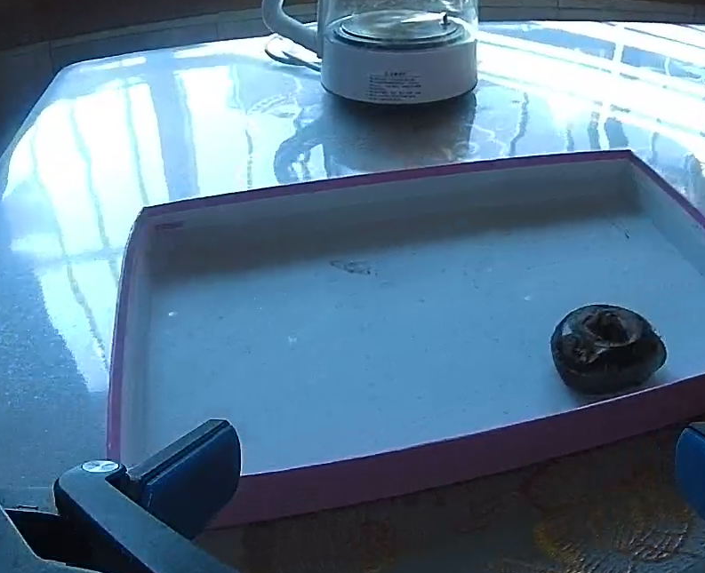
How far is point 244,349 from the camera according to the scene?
30.6 cm

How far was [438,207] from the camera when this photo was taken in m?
0.385

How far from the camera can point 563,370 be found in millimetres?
268

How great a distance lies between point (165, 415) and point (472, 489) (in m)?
0.132

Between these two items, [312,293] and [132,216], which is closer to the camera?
[312,293]

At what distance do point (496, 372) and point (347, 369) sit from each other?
66 millimetres

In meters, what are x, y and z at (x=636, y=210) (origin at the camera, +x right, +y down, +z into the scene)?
(0.174, -0.047, 0.381)

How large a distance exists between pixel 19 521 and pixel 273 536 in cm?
15.6

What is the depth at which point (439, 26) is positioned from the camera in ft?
1.646

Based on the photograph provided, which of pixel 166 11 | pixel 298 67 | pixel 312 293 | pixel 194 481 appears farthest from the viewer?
pixel 166 11

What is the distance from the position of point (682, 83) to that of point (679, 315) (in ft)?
1.236

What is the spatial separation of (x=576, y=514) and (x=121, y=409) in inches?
7.04

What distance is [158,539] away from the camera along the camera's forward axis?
7.8 centimetres

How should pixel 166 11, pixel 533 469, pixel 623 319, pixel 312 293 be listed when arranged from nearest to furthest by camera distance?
1. pixel 533 469
2. pixel 623 319
3. pixel 312 293
4. pixel 166 11

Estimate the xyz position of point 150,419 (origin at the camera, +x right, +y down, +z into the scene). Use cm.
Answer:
(-8.8, 5.7, 27.3)

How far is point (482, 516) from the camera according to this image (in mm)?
232

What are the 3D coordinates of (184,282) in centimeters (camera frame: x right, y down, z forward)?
(-9.0, -0.2, 34.7)

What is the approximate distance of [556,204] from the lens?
1.282 feet

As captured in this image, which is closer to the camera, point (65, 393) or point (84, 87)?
point (65, 393)

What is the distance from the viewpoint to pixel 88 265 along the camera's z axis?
14.63 inches

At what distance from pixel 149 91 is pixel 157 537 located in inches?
22.71

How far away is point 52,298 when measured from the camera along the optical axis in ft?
1.145

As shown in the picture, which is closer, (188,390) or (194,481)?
(194,481)
